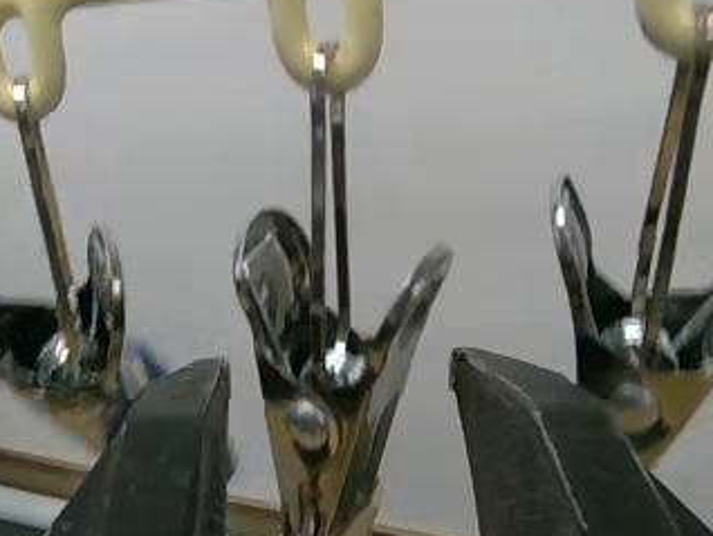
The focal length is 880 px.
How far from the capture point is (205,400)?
0.085m

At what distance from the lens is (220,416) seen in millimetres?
89

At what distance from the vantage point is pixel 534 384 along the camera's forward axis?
8.9 cm

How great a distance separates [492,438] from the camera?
9.2 centimetres

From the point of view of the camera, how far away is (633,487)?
0.073 metres

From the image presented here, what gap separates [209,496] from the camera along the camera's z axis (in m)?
0.076
